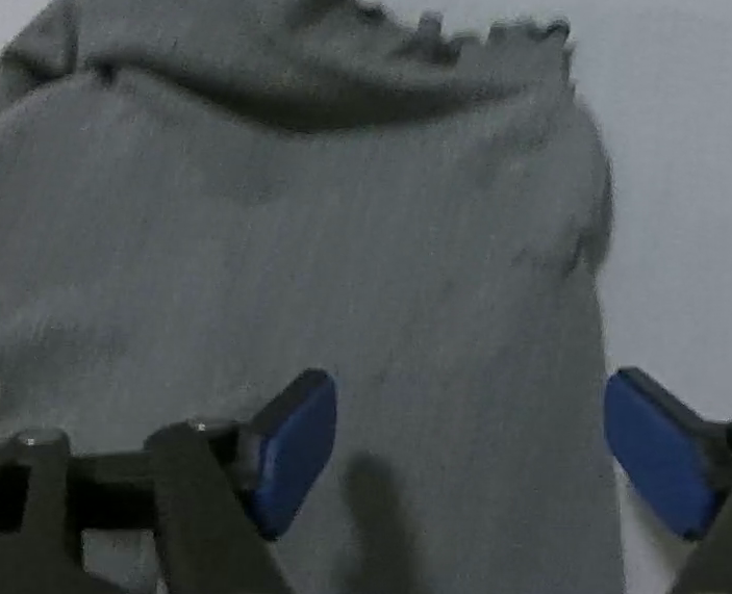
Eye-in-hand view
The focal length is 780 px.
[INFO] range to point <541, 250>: 21.0cm
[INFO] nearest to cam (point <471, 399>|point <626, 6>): point <471, 399>
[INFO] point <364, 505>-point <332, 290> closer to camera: point <364, 505>
